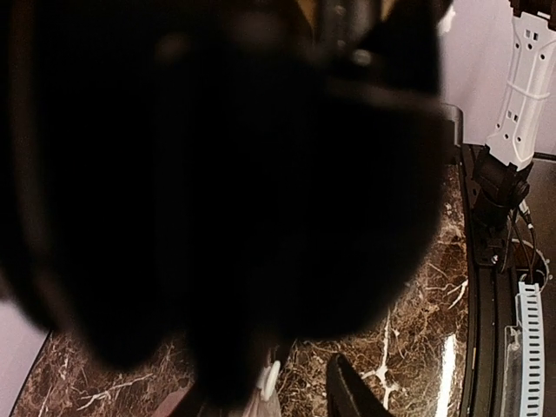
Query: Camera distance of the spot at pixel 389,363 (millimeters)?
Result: 325 millimeters
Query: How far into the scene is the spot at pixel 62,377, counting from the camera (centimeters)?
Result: 38.8 centimeters
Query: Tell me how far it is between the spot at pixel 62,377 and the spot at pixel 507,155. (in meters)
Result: 0.778 meters
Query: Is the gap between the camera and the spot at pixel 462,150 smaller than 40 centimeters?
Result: no
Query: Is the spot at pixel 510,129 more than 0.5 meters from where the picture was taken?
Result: no
